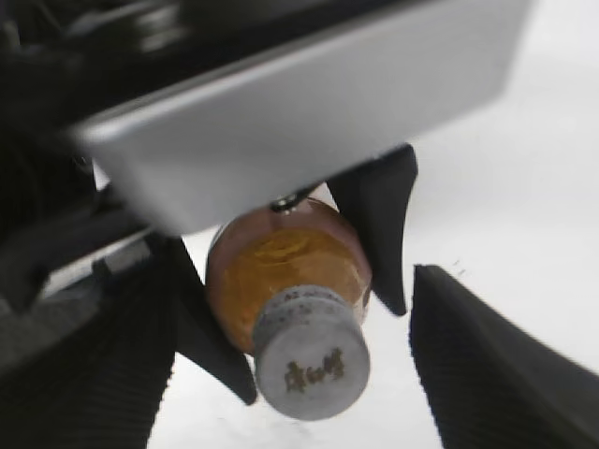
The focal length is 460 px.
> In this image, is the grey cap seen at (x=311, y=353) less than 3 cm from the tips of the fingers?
yes
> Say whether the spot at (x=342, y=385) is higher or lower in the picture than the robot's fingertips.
lower
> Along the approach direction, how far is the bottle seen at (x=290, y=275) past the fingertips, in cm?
1.9 cm
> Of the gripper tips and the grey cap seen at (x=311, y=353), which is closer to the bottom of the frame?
the grey cap seen at (x=311, y=353)
